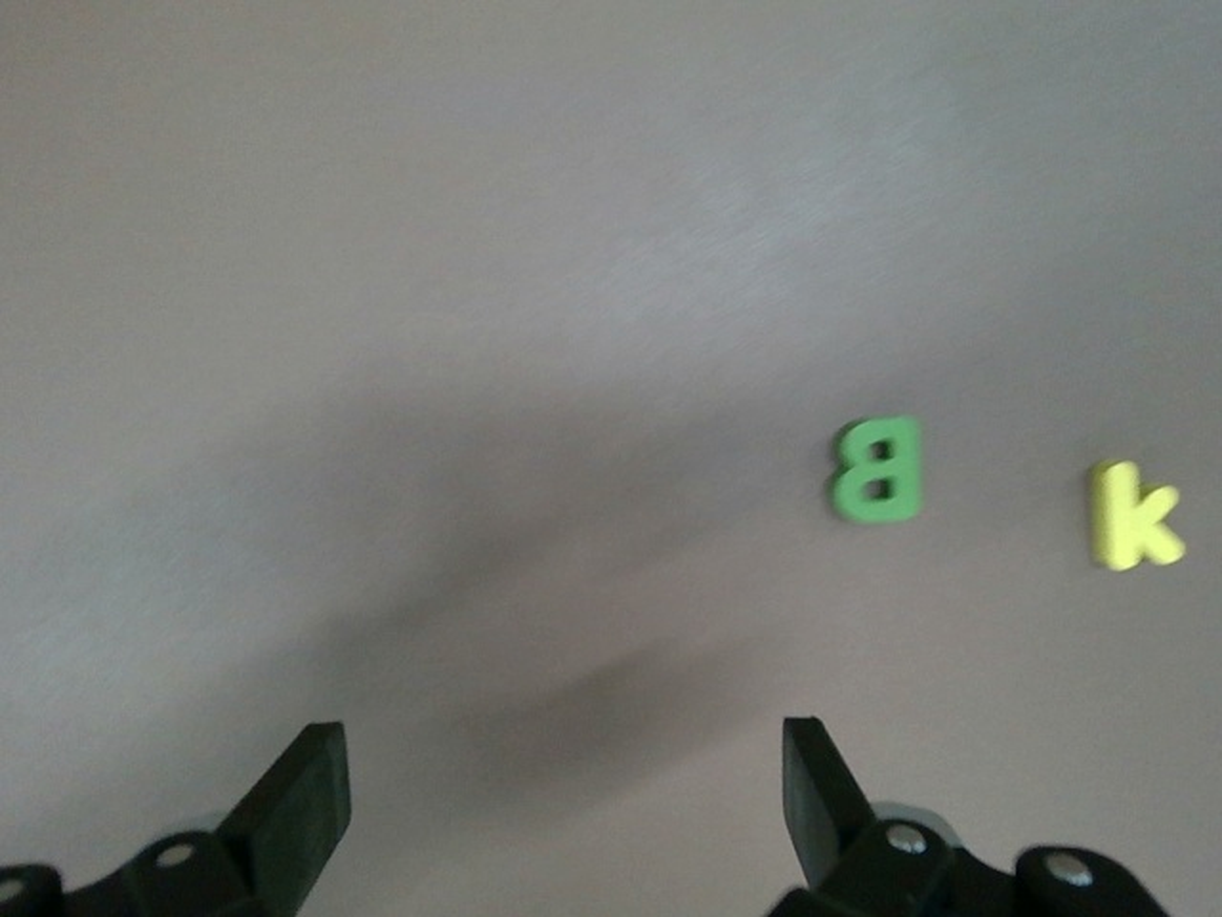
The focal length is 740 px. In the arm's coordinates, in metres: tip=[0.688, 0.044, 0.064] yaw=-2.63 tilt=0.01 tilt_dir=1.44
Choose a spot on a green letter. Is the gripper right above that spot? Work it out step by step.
Green letter: at (877, 472)
Going straight down, the gripper lands at: (578, 626)
Offset right in the picture ≈ 0.091 m
Offset up in the picture ≈ 0.048 m
Picture right, in the arm's axes = (cos(yaw), sin(yaw)) = (cos(-2.63), sin(-2.63)) = (-0.872, -0.490)
Picture up, in the arm's axes = (-sin(yaw), cos(yaw)) = (0.490, -0.872)
Move = offset right × picture right + offset up × picture up = 0.091 × (-0.872, -0.490) + 0.048 × (0.490, -0.872) = (-0.056, -0.086) m
Goal = tip + move = (0.688, 0.044) + (-0.056, -0.086) = (0.632, -0.042) m
Distance to move = √((-0.056)² + (-0.086)²) = 0.103 m
Lined up (within 0.02 m)? 0.103 ≥ 0.02, so no
